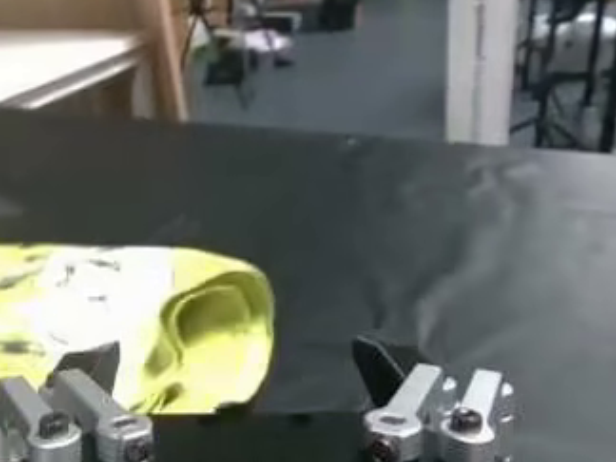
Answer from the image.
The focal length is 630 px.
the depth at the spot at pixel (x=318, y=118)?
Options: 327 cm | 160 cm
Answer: 327 cm
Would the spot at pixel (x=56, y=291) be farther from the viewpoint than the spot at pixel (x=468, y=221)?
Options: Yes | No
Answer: No
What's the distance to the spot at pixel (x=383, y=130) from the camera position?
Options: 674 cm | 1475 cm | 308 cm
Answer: 308 cm
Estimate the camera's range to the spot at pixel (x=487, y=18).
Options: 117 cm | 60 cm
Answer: 117 cm
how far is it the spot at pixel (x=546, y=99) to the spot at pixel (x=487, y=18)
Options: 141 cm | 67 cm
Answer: 141 cm
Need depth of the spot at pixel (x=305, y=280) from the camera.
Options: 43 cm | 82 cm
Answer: 43 cm
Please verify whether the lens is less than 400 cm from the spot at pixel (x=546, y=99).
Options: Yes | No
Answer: Yes
